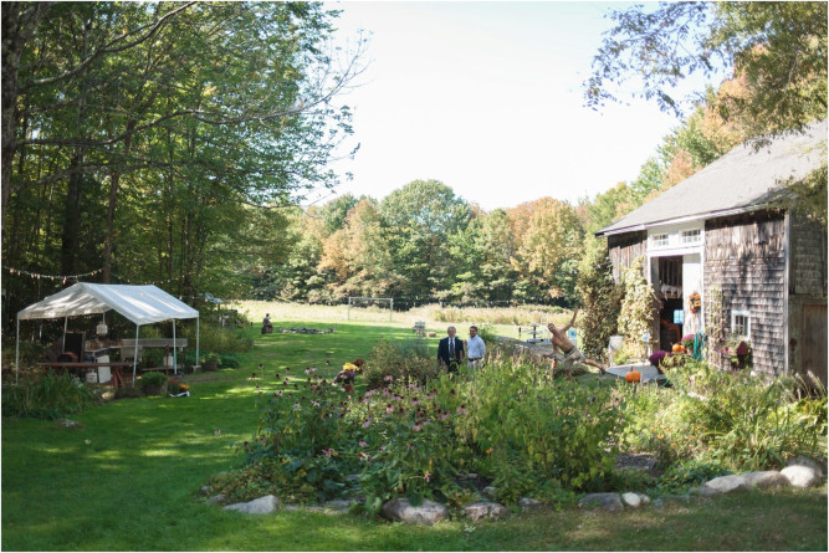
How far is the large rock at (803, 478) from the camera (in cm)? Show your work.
Edge pixels: (780, 473), (821, 478)
Physical size ≈ 37.8 cm
Apparent size = √((821 − 780)² + (478 − 473)²) = 41 px
Focal length ≈ 650 px
Depth = focal length × physical size / apparent size = 650 × 37.8 / 41 = 599.3 cm
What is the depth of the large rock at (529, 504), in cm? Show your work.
Edge pixels: (518, 504), (544, 504)
Physical size ≈ 21.5 cm
Apparent size = 544 − 518 = 26 px
Depth = focal length × physical size / apparent size = 650 × 21.5 / 26 = 537.5 cm
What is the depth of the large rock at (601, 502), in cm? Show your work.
Edge pixels: (578, 503), (623, 503)
Physical size ≈ 38.2 cm
Apparent size = 623 − 578 = 45 px
Depth = focal length × physical size / apparent size = 650 × 38.2 / 45 = 551.8 cm
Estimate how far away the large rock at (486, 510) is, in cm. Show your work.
Edge pixels: (462, 513), (508, 509)
Physical size ≈ 37.4 cm
Apparent size = √((508 − 462)² + (513 − 509)²) = 46 px
Depth = focal length × physical size / apparent size = 650 × 37.4 / 46 = 528.5 cm
